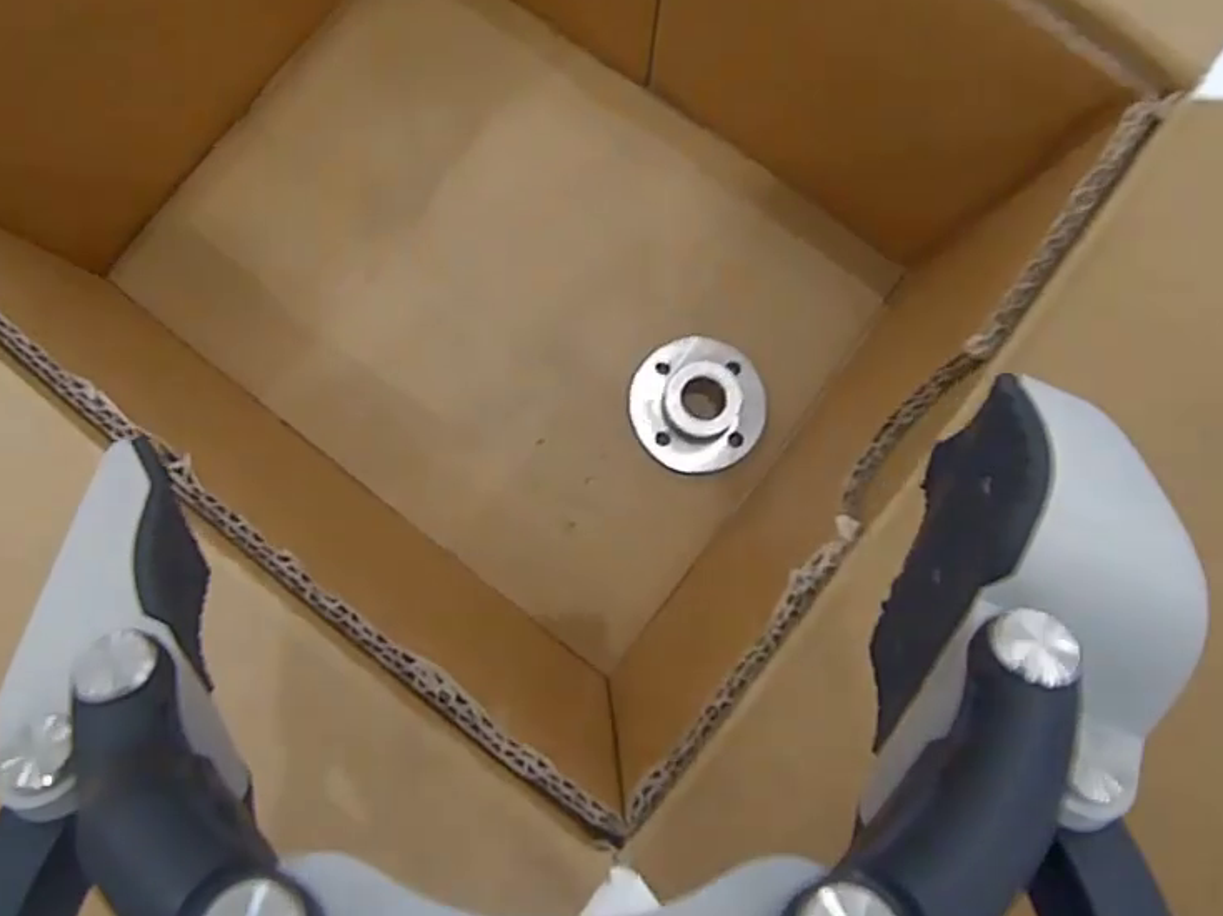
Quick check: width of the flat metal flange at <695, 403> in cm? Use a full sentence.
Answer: Measured across, the flat metal flange at <695, 403> comes to 5.8 centimeters.
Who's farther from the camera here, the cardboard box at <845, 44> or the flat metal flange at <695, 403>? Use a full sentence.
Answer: Comparing the flat metal flange at <695, 403> and the cardboard box at <845, 44>, the more distant object is the flat metal flange.
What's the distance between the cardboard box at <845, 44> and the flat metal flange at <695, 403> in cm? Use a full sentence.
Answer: The estimated distance from the flat metal flange at <695, 403> to the cardboard box at <845, 44> is 15.1 centimeters.
